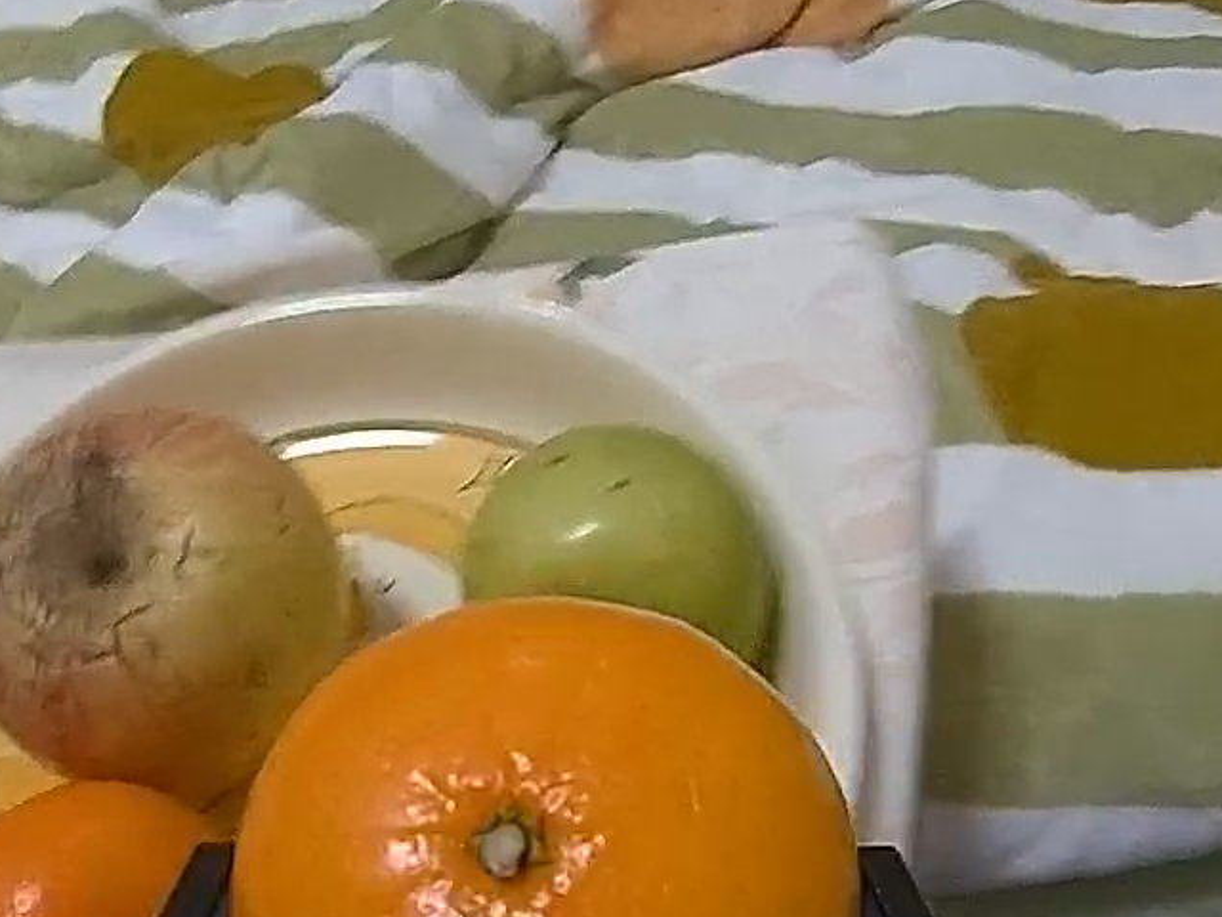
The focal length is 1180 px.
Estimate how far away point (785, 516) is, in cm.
21.1
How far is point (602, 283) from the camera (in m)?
0.31
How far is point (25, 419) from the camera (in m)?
0.31
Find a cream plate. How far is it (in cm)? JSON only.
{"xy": [403, 398], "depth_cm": 26.9}
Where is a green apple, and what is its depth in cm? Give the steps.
Location: (636, 518)
Edges: (483, 495), (773, 563)
Size in the image = √((773 - 483)² + (563 - 495)²) = 298 px
Actual size ≈ 5.2 cm
Depth = focal length × actual size / size in the image = 1180 × 5.2 / 298 = 20.6 cm
